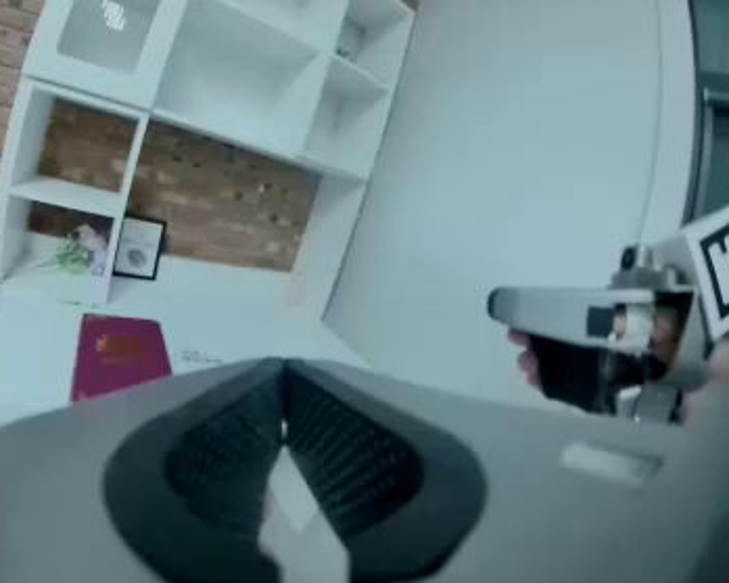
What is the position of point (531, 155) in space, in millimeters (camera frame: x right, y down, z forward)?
(578, -415, 976)

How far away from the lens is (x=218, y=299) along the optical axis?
0.968 meters

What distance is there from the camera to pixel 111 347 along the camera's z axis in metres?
0.475

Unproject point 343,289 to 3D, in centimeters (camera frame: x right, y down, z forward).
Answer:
(-9.9, -0.9, 156.6)

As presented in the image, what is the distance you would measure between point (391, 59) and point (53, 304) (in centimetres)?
125.9

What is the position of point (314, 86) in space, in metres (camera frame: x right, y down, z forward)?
(-0.116, -0.559, 0.738)

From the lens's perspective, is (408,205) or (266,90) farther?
(408,205)

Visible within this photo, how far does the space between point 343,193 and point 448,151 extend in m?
0.471

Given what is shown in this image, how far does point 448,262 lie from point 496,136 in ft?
1.596

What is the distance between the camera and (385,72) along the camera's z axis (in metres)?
0.926

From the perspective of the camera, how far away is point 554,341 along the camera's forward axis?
0.737 ft

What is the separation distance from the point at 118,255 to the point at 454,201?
1.188 meters

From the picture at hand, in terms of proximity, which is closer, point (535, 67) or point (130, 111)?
point (130, 111)

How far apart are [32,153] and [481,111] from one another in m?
1.476

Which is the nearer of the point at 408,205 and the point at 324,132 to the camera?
the point at 324,132

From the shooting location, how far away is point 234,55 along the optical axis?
73.9 centimetres

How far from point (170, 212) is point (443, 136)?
3.609 ft

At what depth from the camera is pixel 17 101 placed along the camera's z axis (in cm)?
30.3

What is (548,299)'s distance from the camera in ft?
0.633

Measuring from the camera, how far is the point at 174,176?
2.792 feet

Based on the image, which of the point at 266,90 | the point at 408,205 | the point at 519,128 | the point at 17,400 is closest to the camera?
the point at 17,400

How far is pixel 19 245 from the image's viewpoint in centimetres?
52.8

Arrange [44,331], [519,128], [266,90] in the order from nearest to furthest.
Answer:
[44,331] < [266,90] < [519,128]
